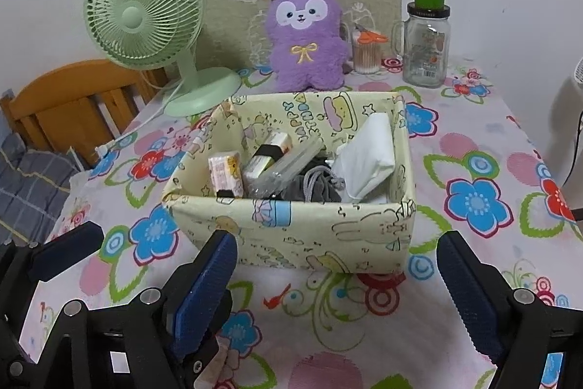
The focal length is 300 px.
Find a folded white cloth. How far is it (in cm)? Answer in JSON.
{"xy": [368, 158], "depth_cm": 25.1}
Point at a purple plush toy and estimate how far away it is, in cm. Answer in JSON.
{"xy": [307, 36], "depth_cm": 46.2}
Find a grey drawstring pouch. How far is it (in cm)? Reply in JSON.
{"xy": [314, 187], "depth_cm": 25.4}
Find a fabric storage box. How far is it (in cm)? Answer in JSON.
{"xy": [290, 235], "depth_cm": 20.8}
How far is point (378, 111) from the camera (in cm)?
30.3
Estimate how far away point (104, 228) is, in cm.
30.0
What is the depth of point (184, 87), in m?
0.512
